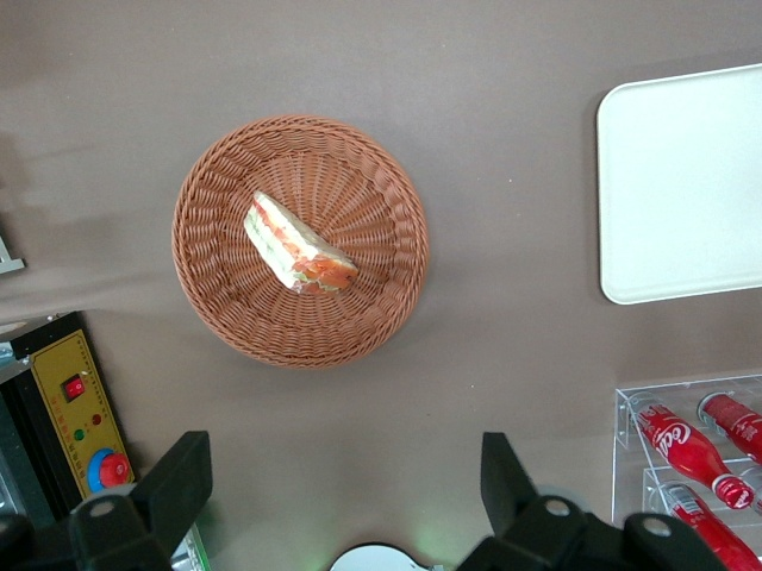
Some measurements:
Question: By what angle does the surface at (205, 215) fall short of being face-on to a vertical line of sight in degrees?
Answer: 56°

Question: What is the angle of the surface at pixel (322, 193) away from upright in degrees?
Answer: 87°

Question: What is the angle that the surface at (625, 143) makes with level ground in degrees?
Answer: 1°

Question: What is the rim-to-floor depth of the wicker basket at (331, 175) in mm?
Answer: 41 millimeters

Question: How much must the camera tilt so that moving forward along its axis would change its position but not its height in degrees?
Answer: 76°

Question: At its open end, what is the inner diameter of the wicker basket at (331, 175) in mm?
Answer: 272 millimeters

